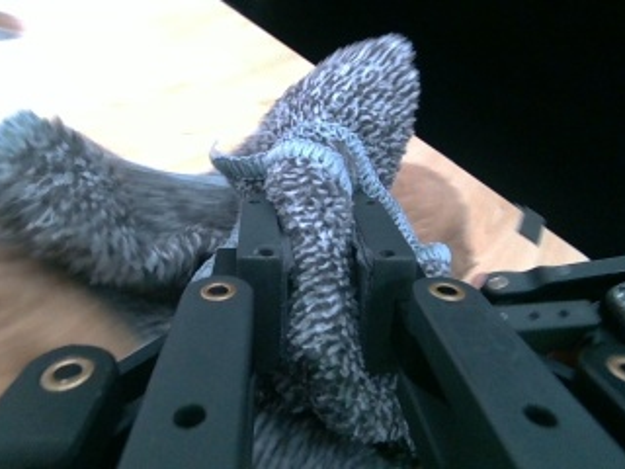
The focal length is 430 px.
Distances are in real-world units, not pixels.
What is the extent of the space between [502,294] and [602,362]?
0.107 metres

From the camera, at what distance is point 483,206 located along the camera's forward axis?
40.1 cm

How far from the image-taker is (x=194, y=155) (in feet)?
1.022

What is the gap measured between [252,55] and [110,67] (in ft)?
0.488

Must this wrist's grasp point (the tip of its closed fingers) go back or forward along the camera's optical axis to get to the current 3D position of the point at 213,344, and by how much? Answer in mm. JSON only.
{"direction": "back", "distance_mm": 45}

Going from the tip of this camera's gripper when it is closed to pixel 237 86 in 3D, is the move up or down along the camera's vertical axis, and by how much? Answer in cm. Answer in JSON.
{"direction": "up", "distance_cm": 13.3}

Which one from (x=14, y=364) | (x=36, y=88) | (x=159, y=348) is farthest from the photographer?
(x=36, y=88)

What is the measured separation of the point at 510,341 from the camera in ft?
0.219

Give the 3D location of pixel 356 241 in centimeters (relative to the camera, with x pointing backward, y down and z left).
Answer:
(-9.6, 0.2, -1.0)

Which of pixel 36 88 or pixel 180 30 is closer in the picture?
pixel 36 88

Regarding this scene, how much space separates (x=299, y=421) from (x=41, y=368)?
57 mm

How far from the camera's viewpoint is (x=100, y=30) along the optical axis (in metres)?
0.373

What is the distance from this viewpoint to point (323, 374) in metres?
0.088

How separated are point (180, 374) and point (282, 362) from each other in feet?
0.119

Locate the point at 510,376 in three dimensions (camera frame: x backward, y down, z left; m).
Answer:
(-0.059, 0.019, -0.027)

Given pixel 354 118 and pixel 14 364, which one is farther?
pixel 14 364

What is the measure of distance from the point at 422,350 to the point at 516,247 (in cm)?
34.1

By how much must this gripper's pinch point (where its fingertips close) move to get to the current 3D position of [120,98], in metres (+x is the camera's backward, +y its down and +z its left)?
(-0.214, -0.102, 0.148)

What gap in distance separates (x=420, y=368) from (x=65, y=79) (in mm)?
350

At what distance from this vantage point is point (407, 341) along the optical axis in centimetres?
8.2

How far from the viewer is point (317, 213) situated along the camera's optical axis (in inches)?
3.86

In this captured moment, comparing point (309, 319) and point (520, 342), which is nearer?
point (520, 342)

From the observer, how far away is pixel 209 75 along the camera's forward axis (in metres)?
0.386

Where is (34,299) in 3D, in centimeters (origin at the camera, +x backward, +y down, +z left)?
(-19.9, 3.2, 13.8)

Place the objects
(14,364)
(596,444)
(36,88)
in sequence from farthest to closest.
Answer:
1. (36,88)
2. (14,364)
3. (596,444)

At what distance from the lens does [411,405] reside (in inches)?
3.00

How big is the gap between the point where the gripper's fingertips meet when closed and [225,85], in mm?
317
